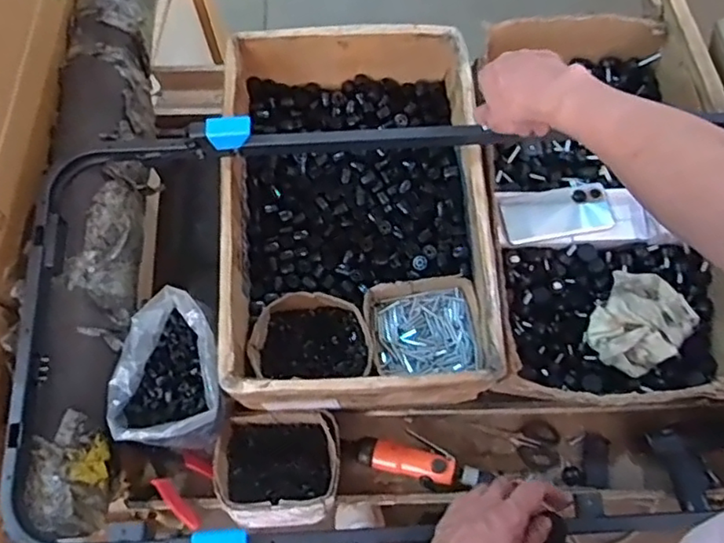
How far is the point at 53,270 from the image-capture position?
0.77 metres

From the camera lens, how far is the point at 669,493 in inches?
33.90

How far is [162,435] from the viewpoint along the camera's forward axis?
0.74m

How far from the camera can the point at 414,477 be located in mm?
896

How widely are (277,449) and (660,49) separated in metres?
0.86

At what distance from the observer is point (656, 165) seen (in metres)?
0.51

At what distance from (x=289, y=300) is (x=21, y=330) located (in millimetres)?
334

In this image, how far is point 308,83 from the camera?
100.6 cm

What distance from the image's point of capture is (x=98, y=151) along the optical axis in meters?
0.80

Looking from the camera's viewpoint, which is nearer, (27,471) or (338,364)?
(27,471)

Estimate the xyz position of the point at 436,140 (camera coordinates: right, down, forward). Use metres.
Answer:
(0.098, -0.170, 0.817)

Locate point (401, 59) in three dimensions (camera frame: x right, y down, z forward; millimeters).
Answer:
(66, -354, 1046)

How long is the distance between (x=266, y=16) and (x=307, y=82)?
1100 mm

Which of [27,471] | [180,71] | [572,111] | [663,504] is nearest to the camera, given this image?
[572,111]

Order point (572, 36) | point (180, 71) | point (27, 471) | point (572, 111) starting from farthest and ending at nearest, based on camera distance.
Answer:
point (180, 71) > point (572, 36) > point (27, 471) > point (572, 111)

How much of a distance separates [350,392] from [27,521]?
37.2 cm

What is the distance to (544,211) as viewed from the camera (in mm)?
921

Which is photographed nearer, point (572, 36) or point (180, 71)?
point (572, 36)

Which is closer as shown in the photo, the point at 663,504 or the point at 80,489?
the point at 80,489

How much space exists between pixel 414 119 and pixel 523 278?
31.1 centimetres

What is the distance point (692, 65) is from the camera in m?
0.91

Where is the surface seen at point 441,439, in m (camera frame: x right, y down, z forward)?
(0.119, 0.251, 0.938)

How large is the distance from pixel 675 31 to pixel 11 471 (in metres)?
1.06
